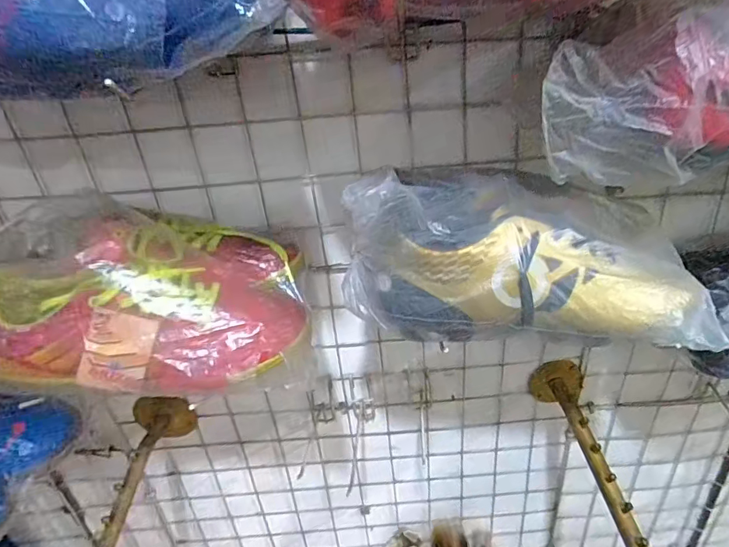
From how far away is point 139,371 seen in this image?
33.7cm

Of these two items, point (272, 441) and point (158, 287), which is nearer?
point (158, 287)

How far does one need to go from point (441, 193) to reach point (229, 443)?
48.0cm

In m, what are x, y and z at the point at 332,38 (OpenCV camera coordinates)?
(-0.025, -0.195, 0.384)

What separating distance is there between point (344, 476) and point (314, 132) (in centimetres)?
48.6

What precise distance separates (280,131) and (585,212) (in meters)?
0.274

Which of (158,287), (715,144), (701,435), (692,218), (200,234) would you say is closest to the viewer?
(715,144)

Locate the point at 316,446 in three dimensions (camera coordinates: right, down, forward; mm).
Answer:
(-64, 240, 645)

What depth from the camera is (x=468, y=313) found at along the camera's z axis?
0.304 meters

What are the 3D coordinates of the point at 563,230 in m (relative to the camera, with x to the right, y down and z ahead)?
(0.138, -0.030, 0.303)

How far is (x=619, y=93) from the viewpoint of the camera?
269 mm

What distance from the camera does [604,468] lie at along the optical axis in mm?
456

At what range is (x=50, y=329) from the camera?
1.065 ft

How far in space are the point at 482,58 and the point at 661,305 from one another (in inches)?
9.57

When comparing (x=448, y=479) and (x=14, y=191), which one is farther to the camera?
(x=448, y=479)

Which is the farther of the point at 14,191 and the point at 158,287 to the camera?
the point at 14,191

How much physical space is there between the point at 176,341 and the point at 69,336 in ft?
0.231

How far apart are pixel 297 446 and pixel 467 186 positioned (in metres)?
0.465

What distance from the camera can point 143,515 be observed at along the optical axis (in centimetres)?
71.5

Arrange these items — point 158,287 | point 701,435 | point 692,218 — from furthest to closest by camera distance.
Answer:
1. point 701,435
2. point 692,218
3. point 158,287

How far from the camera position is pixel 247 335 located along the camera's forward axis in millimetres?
325

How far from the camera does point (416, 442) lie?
629 mm

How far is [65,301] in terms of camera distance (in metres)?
0.327
